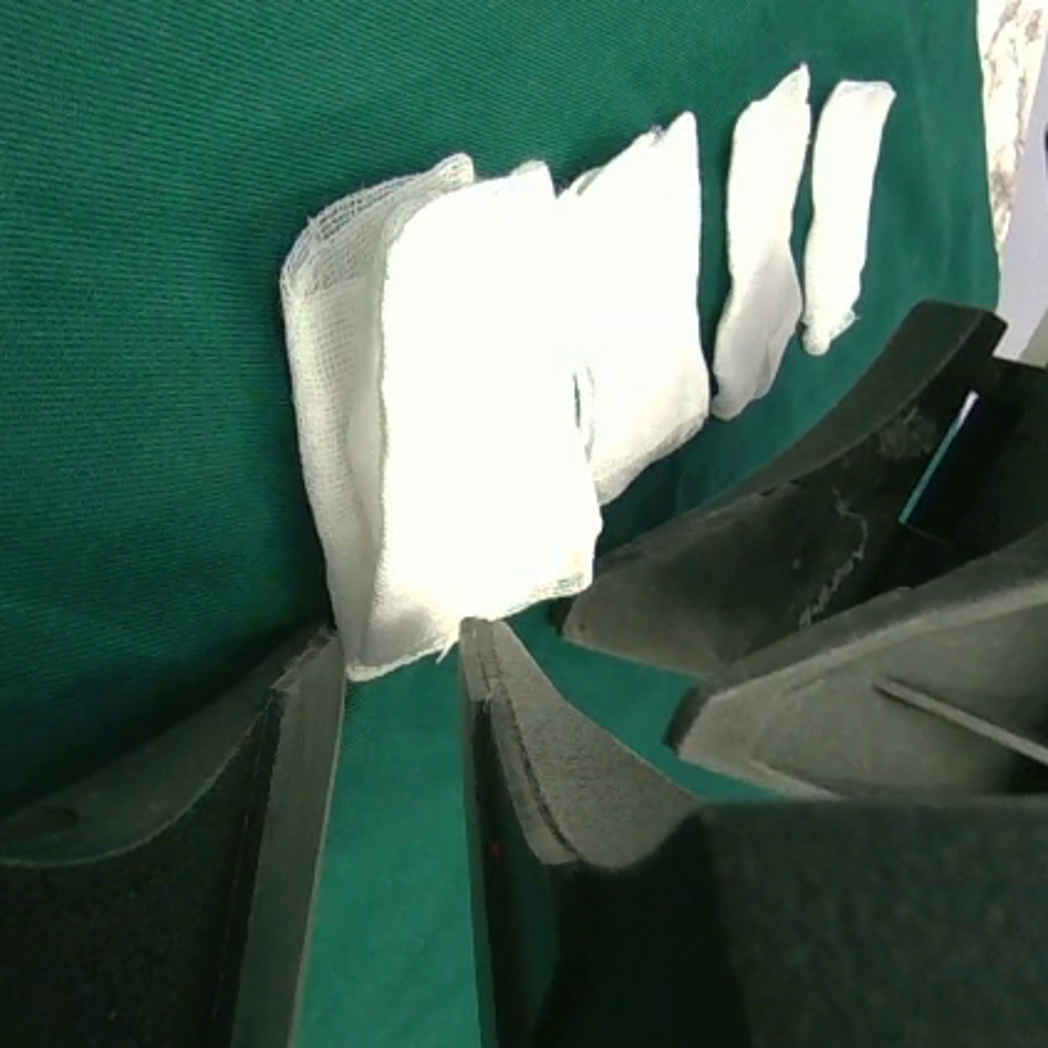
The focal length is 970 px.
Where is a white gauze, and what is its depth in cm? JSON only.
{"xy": [761, 315], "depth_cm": 24.5}
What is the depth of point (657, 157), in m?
0.183
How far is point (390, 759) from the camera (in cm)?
17.0
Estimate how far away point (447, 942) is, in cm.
20.8
